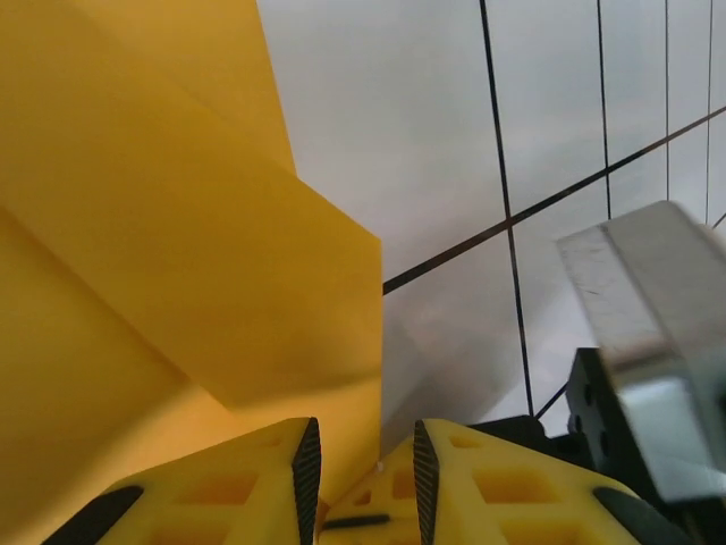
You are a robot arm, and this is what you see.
Checking the point at (x=559, y=443) against the point at (x=18, y=408), the farther from the camera turns out to be the point at (x=559, y=443).
The distance separating the point at (x=456, y=69) and the point at (x=559, y=443) is roughly 0.13m.
From where the picture was taken, the point at (x=137, y=89) is about 0.09m away.
